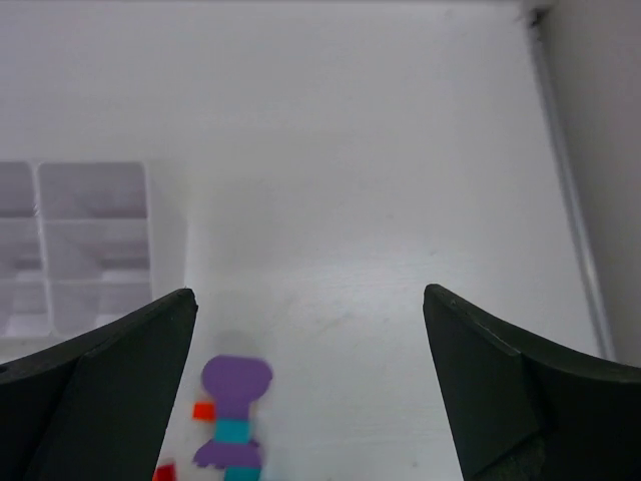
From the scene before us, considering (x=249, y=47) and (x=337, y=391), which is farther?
(x=249, y=47)

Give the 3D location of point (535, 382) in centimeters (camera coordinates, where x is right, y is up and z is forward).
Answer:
(3.9, -2.5, 7.1)

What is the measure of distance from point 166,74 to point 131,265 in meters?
0.264

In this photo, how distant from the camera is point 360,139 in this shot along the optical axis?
0.509 meters

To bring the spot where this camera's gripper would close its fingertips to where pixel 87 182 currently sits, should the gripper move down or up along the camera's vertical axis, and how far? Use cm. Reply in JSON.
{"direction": "up", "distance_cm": 7.6}

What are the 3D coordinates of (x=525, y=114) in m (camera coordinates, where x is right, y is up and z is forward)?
(0.275, 0.174, 0.532)

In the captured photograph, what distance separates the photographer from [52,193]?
1.166 ft

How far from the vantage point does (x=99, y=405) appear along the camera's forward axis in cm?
8.6

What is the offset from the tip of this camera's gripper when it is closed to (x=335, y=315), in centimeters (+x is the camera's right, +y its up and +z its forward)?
(1.9, -6.1, 29.5)

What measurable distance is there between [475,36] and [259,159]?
1.195 ft

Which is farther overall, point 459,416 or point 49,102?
point 49,102

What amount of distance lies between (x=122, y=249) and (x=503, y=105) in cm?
51.1

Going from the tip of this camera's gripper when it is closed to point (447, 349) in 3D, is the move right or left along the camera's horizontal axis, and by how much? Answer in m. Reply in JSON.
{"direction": "right", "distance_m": 0.043}

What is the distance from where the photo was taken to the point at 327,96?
526 mm

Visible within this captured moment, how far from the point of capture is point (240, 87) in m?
0.524

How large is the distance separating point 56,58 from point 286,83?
0.311 m

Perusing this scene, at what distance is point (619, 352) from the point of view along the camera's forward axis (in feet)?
1.532

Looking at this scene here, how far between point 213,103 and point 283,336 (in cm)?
31.2

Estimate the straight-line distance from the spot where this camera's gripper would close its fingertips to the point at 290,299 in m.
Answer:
0.302

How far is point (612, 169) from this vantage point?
1.600 feet

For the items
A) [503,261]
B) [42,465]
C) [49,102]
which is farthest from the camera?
[49,102]

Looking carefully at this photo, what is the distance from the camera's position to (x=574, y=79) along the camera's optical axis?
0.550 m

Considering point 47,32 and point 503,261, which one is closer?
point 503,261

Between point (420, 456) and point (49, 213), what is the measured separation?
1.404 feet

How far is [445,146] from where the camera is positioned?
0.512 m

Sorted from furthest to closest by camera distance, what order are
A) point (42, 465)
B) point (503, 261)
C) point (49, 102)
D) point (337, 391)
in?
point (49, 102) > point (503, 261) > point (337, 391) > point (42, 465)

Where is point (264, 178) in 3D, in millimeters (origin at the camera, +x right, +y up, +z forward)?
(-71, 79, 488)
